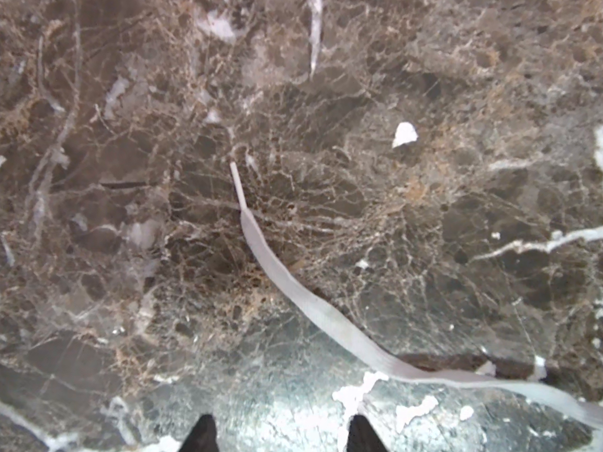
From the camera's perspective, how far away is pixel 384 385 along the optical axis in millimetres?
153

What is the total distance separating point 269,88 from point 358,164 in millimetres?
45

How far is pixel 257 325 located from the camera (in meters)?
0.145

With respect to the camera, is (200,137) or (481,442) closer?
(200,137)

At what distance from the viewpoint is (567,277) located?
0.519 ft

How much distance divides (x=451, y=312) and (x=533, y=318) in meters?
0.037

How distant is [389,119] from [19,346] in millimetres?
172

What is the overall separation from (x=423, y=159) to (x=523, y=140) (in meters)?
0.043

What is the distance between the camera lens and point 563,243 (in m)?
0.157

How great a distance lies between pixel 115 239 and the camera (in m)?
0.136

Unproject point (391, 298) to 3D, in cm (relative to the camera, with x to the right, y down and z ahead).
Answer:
(3.7, 2.9, 15.0)

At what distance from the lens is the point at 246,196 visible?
0.461ft

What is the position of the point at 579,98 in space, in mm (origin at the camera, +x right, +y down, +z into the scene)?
(113, -49, 153)

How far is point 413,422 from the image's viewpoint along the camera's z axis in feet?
0.510

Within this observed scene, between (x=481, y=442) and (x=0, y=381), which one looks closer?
(x=0, y=381)

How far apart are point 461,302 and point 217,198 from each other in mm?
111

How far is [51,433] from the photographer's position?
13.8 cm

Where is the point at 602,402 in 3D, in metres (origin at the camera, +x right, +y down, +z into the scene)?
(0.134, 0.074, 0.165)

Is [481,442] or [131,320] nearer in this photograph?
[131,320]

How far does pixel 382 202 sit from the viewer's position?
0.482ft

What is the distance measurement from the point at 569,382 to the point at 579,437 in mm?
25
